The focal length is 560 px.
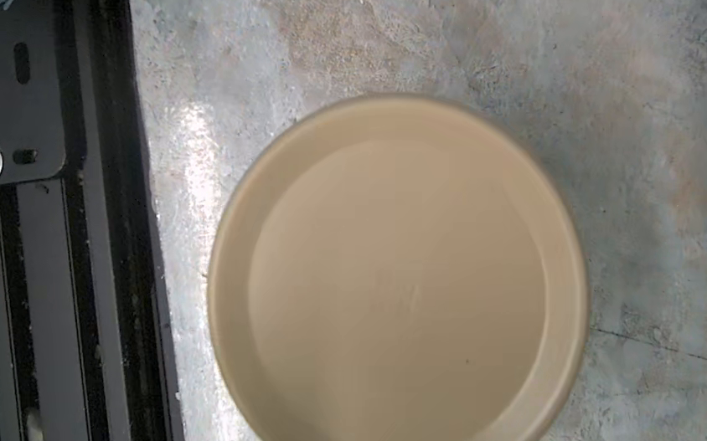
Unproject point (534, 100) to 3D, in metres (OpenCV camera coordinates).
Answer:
(0.073, -0.046, 0.225)

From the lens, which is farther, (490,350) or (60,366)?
(60,366)

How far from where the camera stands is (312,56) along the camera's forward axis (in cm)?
22.9

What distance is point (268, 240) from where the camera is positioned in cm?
12.7

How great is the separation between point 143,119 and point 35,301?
83 millimetres

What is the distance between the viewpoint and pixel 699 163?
0.728 ft

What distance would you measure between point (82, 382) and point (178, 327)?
0.04m

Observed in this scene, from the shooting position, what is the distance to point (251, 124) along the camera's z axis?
0.23 meters

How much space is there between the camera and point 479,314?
0.12 meters

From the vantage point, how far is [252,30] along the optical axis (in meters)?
0.23

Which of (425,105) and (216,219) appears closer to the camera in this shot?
(425,105)

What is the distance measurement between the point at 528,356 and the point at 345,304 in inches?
1.59

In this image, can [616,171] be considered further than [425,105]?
Yes

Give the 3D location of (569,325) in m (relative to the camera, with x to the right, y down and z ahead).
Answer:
(0.046, 0.020, 0.122)

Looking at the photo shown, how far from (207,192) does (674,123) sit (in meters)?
0.19

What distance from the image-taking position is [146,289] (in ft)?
0.78

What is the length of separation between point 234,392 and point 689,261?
188 millimetres

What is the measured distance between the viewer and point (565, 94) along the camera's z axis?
0.735 feet

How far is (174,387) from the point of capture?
24.0 cm

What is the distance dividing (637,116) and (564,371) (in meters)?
0.14

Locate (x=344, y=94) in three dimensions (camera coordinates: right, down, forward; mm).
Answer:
(-3, -49, 227)
